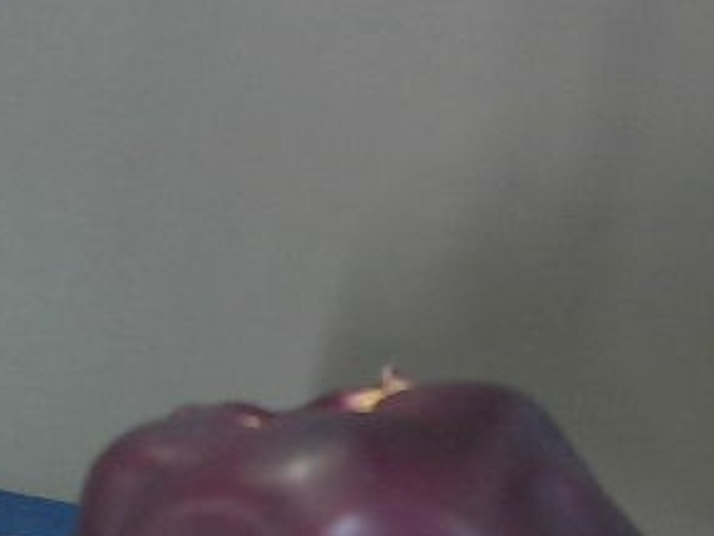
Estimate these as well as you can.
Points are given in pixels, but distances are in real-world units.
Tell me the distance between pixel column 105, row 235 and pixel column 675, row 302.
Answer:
12.6cm
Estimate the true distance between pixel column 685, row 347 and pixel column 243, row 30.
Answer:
11.9cm
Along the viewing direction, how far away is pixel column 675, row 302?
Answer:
25.8cm
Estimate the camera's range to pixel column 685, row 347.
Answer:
25.8cm
